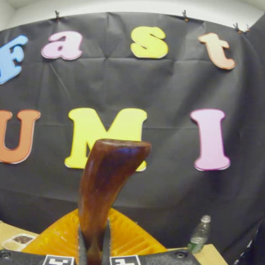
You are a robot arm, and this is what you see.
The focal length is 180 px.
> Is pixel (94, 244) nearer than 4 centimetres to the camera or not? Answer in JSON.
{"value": false}
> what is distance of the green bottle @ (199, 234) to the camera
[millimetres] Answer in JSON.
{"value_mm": 468}
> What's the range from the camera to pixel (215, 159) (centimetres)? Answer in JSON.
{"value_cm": 73.7}
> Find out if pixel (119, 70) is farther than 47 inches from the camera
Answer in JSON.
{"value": false}
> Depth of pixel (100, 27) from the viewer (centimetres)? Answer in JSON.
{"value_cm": 82.4}
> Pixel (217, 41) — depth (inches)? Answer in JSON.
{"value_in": 33.3}
